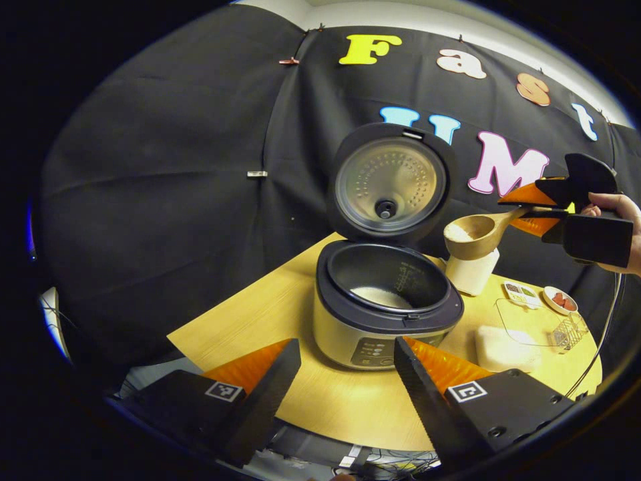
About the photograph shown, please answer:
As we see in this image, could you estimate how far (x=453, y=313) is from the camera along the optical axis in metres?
0.232

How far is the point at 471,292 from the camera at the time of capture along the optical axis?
0.488 metres

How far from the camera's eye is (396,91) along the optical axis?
2.126 feet

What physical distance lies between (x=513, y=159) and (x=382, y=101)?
60.7 cm

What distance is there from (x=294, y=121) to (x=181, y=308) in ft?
3.424

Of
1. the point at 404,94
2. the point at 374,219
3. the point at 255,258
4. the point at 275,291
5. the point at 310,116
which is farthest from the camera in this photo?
the point at 255,258

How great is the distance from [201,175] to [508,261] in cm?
126.2

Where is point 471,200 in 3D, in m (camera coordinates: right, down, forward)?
(0.570, -0.180, 0.657)

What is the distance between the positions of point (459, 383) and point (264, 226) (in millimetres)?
1022

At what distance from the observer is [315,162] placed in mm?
883

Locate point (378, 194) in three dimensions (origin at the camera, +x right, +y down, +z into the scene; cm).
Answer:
(10.4, -9.8, 37.2)

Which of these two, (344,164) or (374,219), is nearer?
(344,164)

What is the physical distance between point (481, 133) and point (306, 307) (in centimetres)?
92.2

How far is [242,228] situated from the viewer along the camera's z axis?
37.20 inches

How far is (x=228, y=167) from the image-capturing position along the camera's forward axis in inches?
29.82

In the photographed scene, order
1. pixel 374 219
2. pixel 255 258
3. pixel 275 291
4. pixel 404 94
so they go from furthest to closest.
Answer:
pixel 255 258, pixel 404 94, pixel 275 291, pixel 374 219

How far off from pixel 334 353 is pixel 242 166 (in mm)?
848

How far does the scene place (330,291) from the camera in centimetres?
27.1

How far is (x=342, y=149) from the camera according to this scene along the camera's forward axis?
12.09 inches

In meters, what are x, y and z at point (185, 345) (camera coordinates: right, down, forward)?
(-0.247, 0.203, 0.275)

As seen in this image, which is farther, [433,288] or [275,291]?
[275,291]

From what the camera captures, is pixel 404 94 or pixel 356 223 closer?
pixel 356 223

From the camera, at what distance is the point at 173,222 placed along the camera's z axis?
61.1 centimetres
